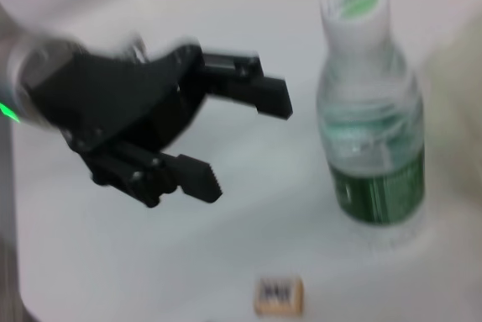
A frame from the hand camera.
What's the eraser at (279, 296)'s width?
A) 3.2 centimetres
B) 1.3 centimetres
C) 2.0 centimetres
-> A) 3.2 centimetres
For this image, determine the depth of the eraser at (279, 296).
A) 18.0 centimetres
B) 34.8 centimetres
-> B) 34.8 centimetres
